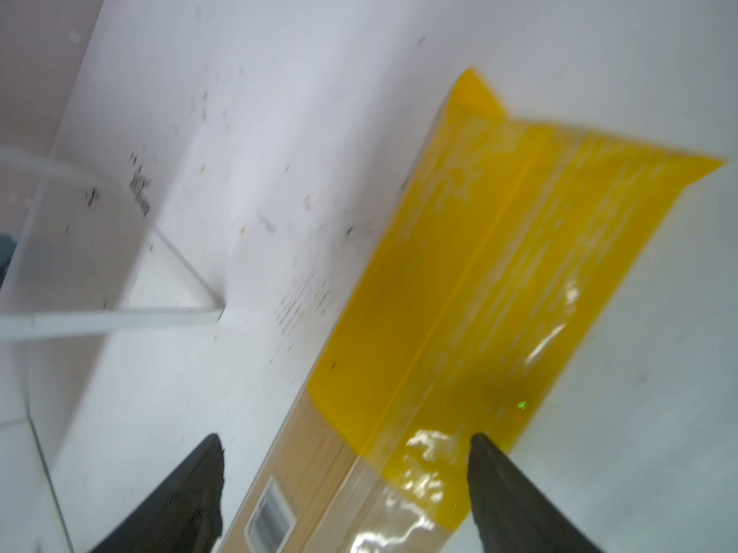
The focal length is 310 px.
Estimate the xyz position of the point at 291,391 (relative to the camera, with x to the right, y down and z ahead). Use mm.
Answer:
(-46, 63, 180)

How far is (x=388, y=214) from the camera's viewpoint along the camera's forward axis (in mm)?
162

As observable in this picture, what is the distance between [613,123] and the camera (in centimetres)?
12.4

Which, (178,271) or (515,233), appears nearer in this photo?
(515,233)

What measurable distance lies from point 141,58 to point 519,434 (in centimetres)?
40.3

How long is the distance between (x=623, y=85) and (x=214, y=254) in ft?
0.765

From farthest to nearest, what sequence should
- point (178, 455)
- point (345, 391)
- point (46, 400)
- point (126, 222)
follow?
point (46, 400) > point (126, 222) > point (178, 455) > point (345, 391)

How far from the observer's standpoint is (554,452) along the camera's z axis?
12.6cm

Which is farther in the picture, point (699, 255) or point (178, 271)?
point (178, 271)

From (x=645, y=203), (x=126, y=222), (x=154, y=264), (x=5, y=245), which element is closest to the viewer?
(x=645, y=203)

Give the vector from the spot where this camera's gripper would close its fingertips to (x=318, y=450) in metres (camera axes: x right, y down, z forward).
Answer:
(-0.015, 0.025, 0.046)

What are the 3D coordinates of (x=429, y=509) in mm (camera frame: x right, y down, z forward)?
(23, 84, 123)

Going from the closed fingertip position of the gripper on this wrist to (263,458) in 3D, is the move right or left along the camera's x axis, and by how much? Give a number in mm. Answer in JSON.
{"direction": "left", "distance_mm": 57}

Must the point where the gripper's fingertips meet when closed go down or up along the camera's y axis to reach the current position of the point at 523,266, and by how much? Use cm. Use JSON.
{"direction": "up", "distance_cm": 5.2}

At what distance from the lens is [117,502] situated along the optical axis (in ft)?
0.814

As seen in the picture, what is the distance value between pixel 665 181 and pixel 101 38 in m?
0.495

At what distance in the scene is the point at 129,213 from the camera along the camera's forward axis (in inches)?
10.62

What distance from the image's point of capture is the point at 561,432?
0.412 ft

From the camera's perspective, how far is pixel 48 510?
0.980 feet

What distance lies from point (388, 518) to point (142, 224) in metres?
0.278

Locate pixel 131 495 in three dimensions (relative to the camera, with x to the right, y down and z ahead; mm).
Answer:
(-193, 166, 240)

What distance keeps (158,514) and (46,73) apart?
1.749 ft

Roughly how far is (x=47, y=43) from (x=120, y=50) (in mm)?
135

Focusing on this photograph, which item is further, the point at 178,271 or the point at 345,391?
the point at 178,271

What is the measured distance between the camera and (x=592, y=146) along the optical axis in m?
0.107

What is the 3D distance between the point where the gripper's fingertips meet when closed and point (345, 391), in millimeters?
43

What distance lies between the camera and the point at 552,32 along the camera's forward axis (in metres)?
0.134
